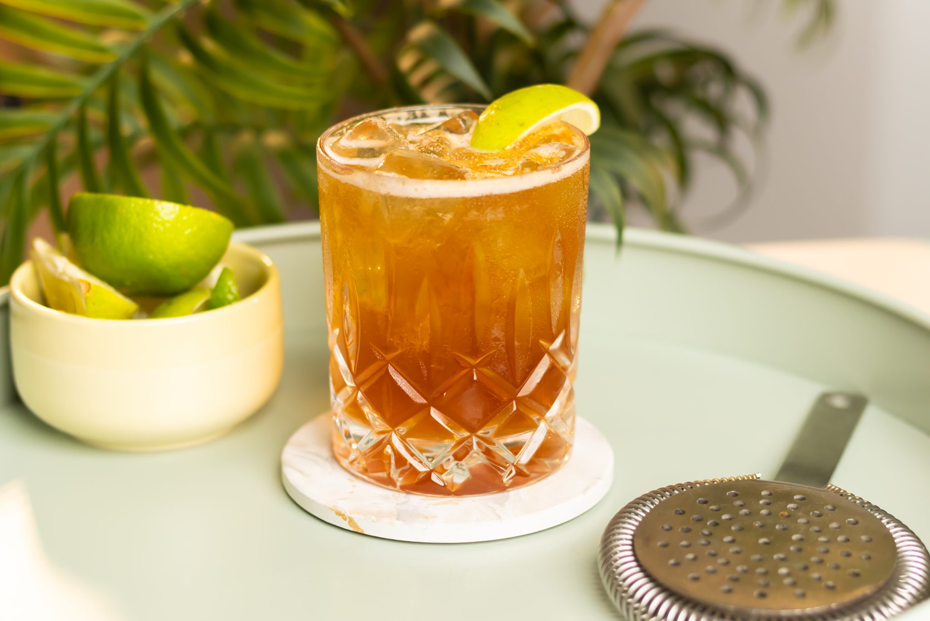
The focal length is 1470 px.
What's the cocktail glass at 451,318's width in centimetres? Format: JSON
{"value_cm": 7.7}

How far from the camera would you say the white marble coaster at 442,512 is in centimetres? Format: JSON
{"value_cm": 44.2}

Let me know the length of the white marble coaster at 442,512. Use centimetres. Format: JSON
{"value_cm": 9.6}

